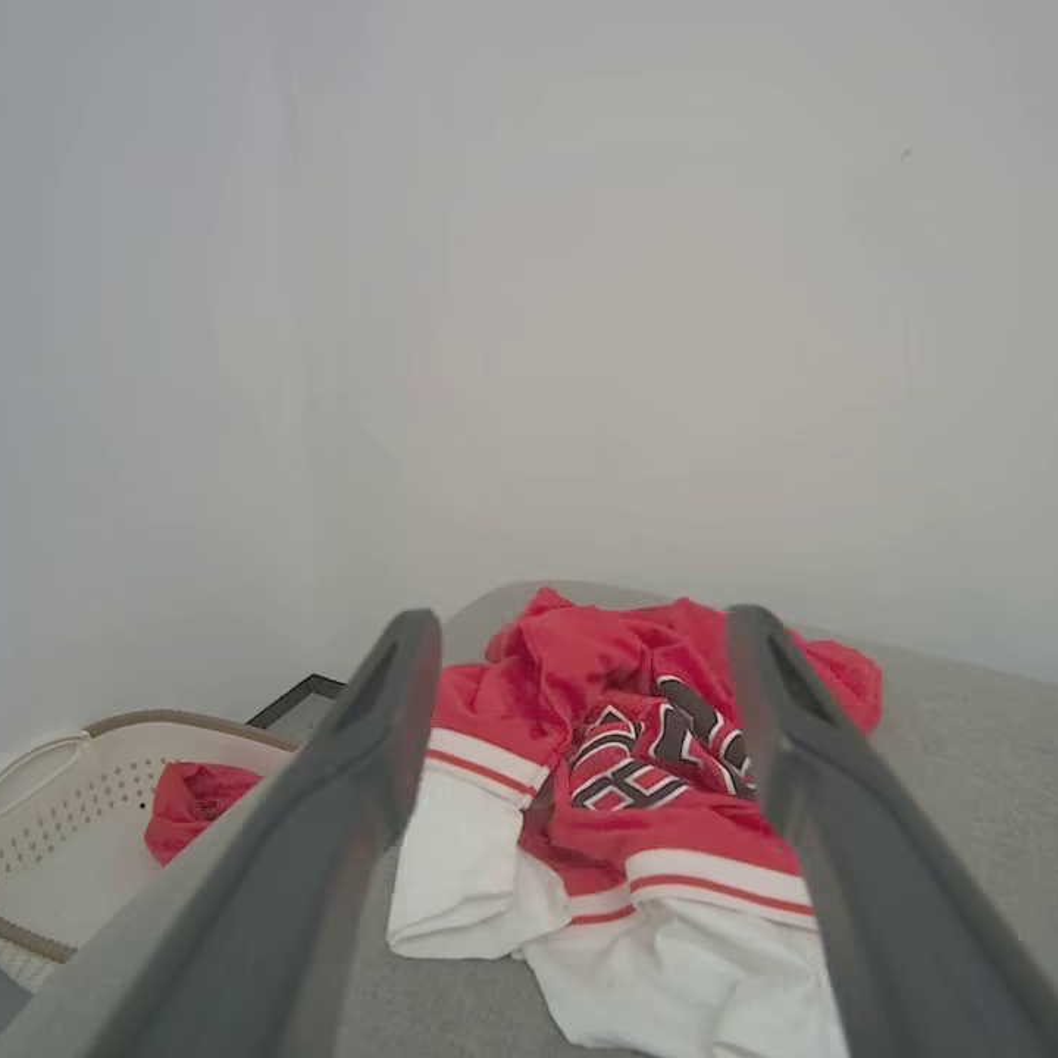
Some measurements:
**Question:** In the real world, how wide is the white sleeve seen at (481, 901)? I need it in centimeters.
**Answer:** 6.4

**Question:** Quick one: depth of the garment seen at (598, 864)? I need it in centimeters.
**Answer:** 28.5

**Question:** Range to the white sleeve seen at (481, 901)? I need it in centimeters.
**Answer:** 27.0

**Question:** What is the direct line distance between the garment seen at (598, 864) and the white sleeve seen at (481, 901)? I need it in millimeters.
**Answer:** 47

